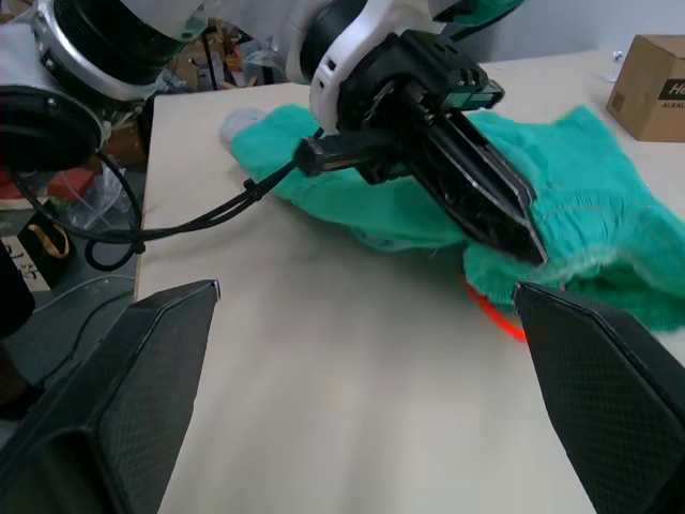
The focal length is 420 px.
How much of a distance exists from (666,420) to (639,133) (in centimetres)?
47.5

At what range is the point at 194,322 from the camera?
0.285ft

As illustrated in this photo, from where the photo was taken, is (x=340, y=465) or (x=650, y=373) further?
(x=340, y=465)

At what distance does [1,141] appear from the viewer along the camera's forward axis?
220mm

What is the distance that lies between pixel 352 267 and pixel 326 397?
9.7cm

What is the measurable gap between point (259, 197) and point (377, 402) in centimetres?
15.4

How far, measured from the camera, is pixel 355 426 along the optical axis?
19.9cm

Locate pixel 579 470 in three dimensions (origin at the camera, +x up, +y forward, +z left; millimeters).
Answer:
(-40, 76, -44)

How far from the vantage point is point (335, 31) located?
17.7 cm

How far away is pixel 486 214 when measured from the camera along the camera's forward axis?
0.162 m

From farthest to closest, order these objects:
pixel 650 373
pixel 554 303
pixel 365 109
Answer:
1. pixel 365 109
2. pixel 554 303
3. pixel 650 373

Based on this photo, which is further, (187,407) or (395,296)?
(395,296)

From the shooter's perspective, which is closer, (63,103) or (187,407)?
(187,407)

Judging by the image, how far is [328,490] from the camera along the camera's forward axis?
177 mm

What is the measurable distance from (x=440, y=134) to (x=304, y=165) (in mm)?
58

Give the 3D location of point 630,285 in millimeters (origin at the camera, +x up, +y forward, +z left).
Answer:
(-16, 210, -147)

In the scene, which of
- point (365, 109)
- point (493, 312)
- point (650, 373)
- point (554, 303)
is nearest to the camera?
point (650, 373)

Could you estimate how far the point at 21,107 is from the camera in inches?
8.28

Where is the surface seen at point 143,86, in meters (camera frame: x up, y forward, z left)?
(0.097, 0.239, 0.115)

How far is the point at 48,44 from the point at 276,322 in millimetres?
192

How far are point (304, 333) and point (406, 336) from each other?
5.9cm

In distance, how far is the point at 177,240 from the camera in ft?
1.055

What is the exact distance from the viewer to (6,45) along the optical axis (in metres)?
0.216
